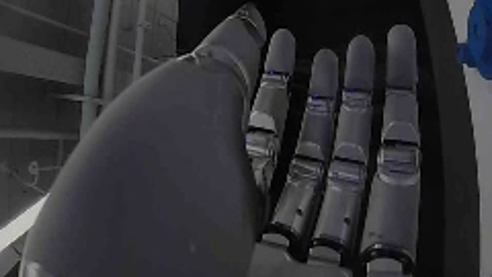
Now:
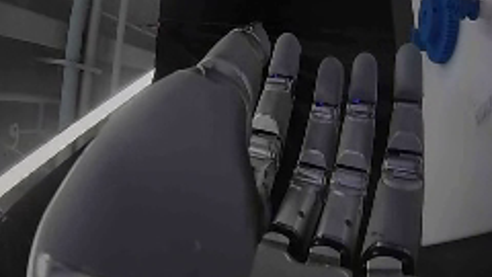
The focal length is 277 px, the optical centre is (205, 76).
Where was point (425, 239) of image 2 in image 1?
[485, 270]
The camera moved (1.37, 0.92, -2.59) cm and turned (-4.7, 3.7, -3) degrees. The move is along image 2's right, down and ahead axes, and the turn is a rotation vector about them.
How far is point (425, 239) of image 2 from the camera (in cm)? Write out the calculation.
Match in image 1: (485, 270)
Lens distortion: too large to triangulate
Depth ≈ 17.1 cm
